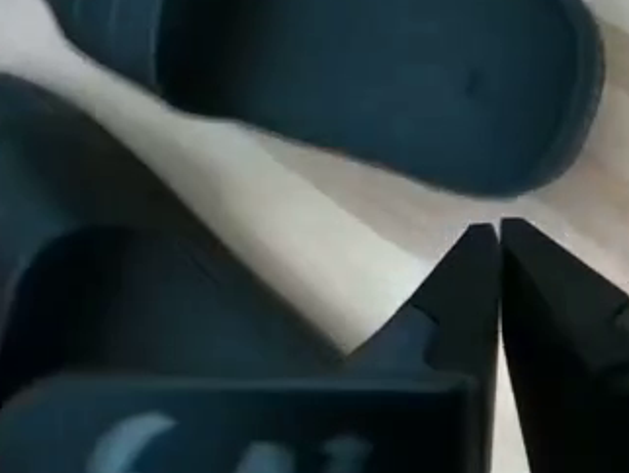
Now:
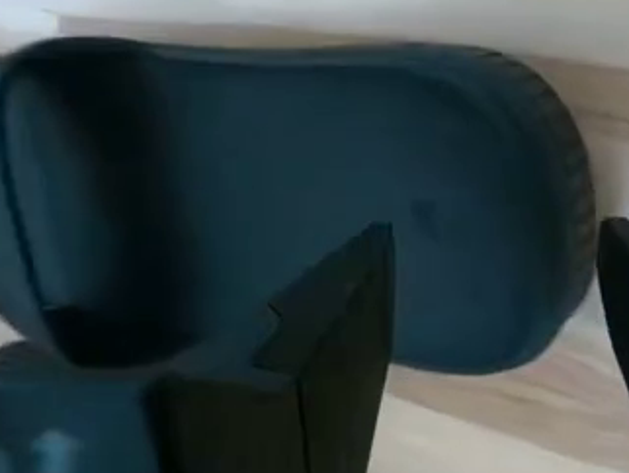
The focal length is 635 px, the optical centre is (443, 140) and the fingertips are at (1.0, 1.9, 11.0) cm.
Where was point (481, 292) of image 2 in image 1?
[498, 147]
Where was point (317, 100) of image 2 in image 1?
out of view
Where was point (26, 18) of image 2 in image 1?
out of view
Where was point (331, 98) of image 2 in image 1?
out of view
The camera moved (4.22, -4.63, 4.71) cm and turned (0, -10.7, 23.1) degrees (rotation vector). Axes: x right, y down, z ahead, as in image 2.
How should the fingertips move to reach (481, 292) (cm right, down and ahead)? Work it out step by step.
Same point in image 1: (498, 147)
Lens distortion: small
Corrected for the turn = (498, 147) rotated by (0, 10.7, -23.1) degrees = (616, 100)
Parallax in y = 100 - 292 = -192 px
Pixels from centre = 100 - 140 = -40 px
Depth = (focal length × move down - pixels from centre × move ahead) / parallax = (635 × (-4.63) - (-40) × 4.71) / (-192) = (-2940.05 - (-188.4)) / (-192) = -2751.65 / (-192) = 14.3 cm
Right of the camera = (x - centre x) × depth / focal length = (481 - 443) × 14.3 / 635 = 0.9 cm
Down from the camera = (y - centre y) × depth / focal length = (292 - 140) × 14.3 / 635 = 3.4 cm
From the fingertips = (right, down, depth) - fingertips = (0.9, 3.4, 14.3) - (1.0, 1.9, 11.0) = (-0.1, 1.5, 3.3) cm
Would closing now pinch that exact spot? no
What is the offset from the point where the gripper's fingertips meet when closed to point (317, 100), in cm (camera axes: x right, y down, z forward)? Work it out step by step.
Same point in image 1: out of view, so can't triangulate
Depth by eye ≈ 15.7 cm
Right of the camera = (x - centre x) × depth / focal length = (317 - 443) × 15.7 / 635 = -3.1 cm
Down from the camera = (y - centre y) × depth / focal length = (100 - 140) × 15.7 / 635 = -1.0 cm
From the fingertips = (right, down, depth) - fingertips = (-3.1, -1.0, 15.7) - (1.0, 1.9, 11.0) = (-4.1, -2.9, 4.7) cm
Would closing now pinch that exact spot? no
